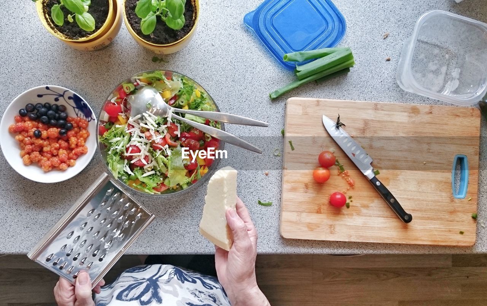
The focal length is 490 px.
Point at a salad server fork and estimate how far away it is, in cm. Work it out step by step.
Position in the image: (166, 110)
Opposite edges: (129, 96), (261, 149)
Size in pixels = sqrt((261 - 129)^2 + (149 - 96)^2) = 142 px
Real size: about 24.0 cm
Distance = focal length * real size / size in pixels = 490 * 24.0 / 142 = 82.8 cm
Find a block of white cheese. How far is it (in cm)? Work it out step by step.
Position in the image: (219, 208)
Opposite edges: (215, 243), (225, 167)
Size in pixels = sqrt((225 - 215)^2 + (243 - 167)^2) = 77 px
Real size: about 12.7 cm
Distance = focal length * real size / size in pixels = 490 * 12.7 / 77 = 80.8 cm
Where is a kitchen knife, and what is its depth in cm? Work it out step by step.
Position in the image: (363, 165)
Opposite edges: (323, 114), (409, 222)
Size in pixels = sqrt((409 - 323)^2 + (222 - 114)^2) = 138 px
Real size: about 24.6 cm
Distance = focal length * real size / size in pixels = 490 * 24.6 / 138 = 87.3 cm
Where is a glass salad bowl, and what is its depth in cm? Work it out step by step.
Position in the image: (158, 136)
Opposite edges: (138, 74), (175, 192)
Size in pixels = sqrt((175 - 138)^2 + (192 - 74)^2) = 124 px
Real size: about 21.1 cm
Distance = focal length * real size / size in pixels = 490 * 21.1 / 124 = 83.4 cm
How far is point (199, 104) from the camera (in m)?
0.84
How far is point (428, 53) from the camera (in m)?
0.93
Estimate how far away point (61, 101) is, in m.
0.84
